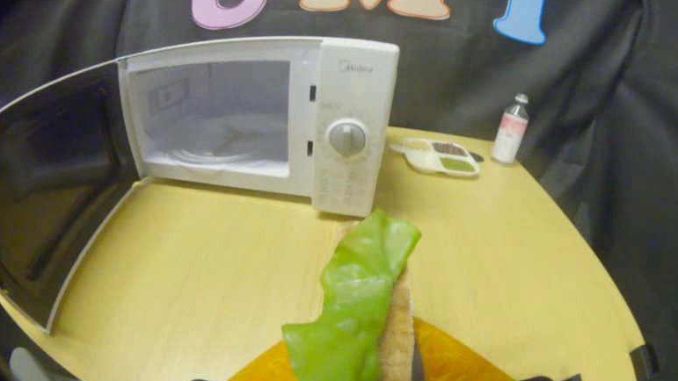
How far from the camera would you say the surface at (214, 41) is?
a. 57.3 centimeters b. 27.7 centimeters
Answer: b
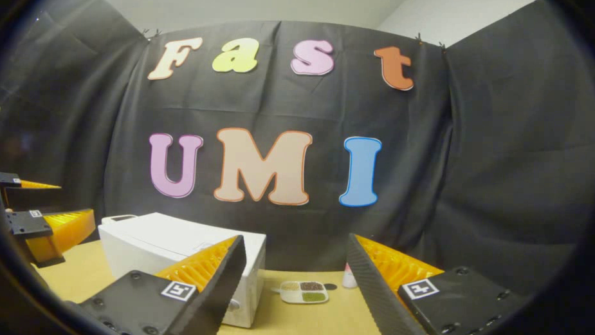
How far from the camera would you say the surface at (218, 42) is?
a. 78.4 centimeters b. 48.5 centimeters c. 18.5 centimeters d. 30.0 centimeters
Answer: a
